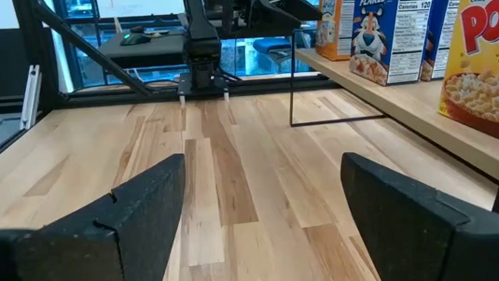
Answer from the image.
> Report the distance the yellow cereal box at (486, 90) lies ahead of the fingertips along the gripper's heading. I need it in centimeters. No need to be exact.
10
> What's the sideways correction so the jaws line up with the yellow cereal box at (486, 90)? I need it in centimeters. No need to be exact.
16 to the right
